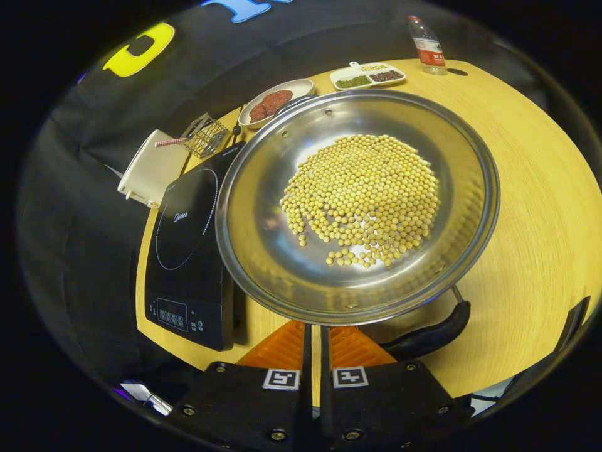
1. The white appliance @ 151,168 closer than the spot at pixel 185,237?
no
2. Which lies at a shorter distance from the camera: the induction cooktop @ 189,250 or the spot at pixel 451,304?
the spot at pixel 451,304
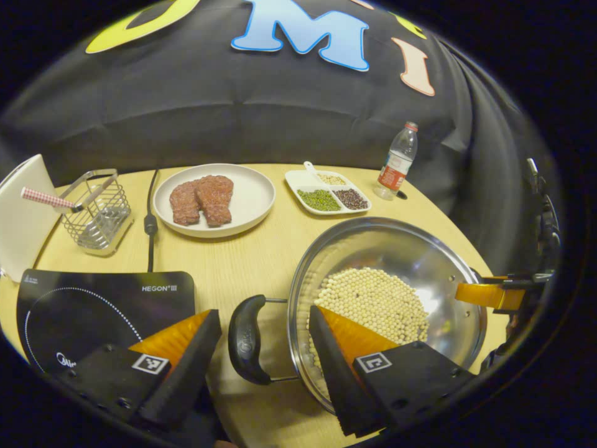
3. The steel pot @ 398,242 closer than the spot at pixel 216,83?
yes
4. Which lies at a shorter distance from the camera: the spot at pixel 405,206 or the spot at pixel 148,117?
the spot at pixel 148,117
